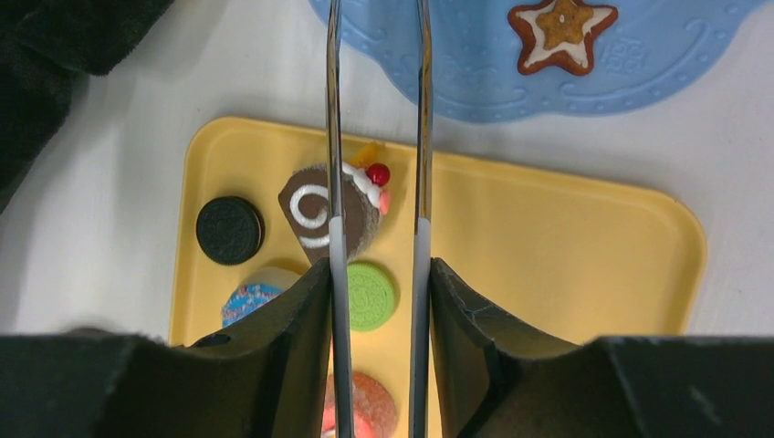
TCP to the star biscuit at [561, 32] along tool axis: 116 millimetres
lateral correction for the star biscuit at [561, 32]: right
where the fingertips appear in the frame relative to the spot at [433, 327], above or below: above
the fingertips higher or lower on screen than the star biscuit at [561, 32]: lower
